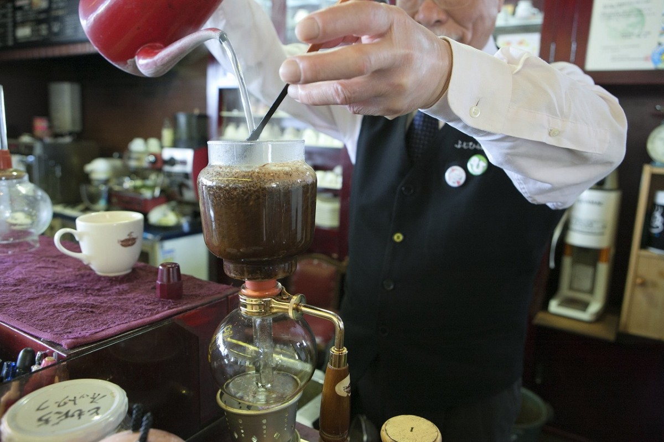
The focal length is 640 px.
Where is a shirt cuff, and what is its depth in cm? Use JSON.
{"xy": [475, 90], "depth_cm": 66.0}
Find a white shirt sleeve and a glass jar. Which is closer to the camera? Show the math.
White shirt sleeve: pixel (534, 121), depth ≈ 72.1 cm
Glass jar: pixel (258, 206), depth ≈ 60.1 cm
Depths: 60.1 < 72.1
Closer to the camera: glass jar
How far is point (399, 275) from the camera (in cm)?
106.5
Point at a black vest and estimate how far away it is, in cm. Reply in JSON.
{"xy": [436, 271], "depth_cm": 104.5}
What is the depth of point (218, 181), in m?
0.608
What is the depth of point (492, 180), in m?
1.017
